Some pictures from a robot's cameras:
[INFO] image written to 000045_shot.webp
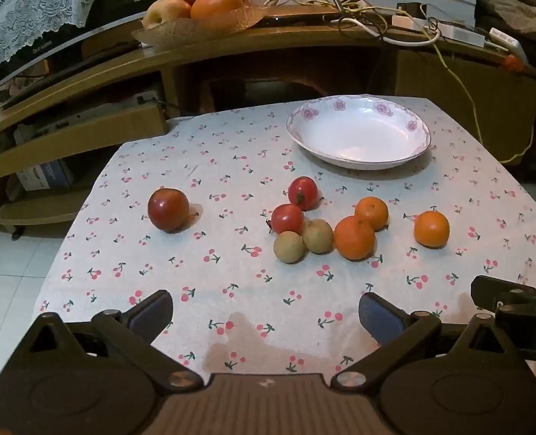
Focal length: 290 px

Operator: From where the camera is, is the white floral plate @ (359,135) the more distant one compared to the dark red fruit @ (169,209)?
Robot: yes
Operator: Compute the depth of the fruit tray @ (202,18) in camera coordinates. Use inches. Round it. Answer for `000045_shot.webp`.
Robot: approx. 12 inches
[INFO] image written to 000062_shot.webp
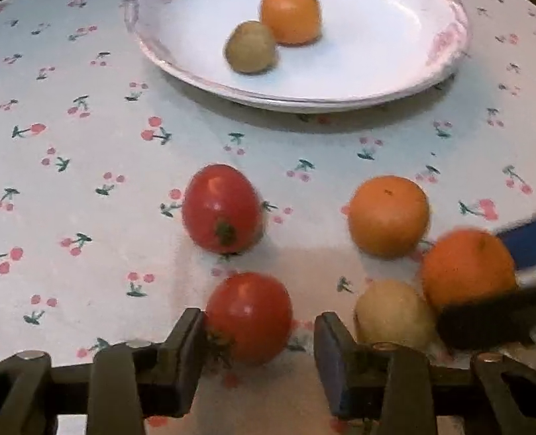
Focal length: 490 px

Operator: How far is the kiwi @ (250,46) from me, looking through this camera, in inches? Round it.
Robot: approx. 8 inches
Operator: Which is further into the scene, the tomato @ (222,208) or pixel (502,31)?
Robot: pixel (502,31)
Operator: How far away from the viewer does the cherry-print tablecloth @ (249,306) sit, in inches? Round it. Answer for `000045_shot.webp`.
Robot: approx. 7 inches
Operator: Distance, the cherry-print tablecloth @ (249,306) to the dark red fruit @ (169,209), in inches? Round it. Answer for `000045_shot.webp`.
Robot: approx. 4 inches
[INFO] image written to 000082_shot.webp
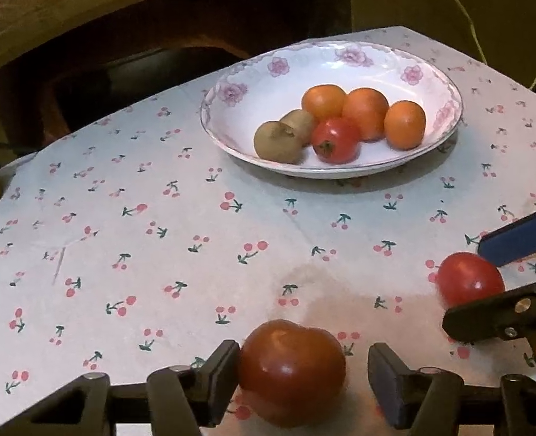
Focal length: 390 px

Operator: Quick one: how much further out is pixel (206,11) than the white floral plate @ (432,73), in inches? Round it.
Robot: approx. 5 inches
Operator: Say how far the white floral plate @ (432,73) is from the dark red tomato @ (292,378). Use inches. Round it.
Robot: approx. 9 inches
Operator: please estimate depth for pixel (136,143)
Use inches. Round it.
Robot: approx. 11 inches
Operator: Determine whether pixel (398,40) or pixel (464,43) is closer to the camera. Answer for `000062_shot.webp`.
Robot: pixel (464,43)
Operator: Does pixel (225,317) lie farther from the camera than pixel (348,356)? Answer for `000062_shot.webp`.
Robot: yes
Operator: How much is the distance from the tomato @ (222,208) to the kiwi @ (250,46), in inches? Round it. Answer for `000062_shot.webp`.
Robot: approx. 3 inches
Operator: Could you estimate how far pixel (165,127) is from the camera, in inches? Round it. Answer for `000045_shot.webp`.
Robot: approx. 15 inches
